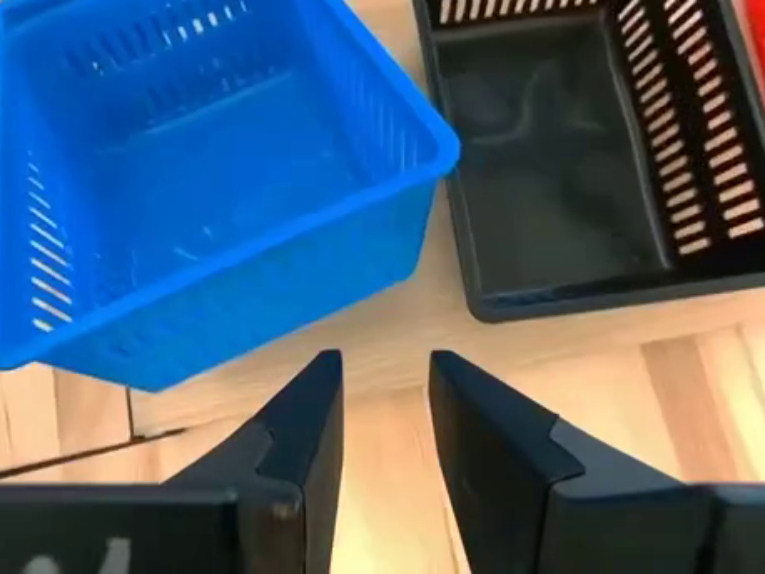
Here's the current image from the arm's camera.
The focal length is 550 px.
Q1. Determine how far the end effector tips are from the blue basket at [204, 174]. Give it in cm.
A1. 17 cm

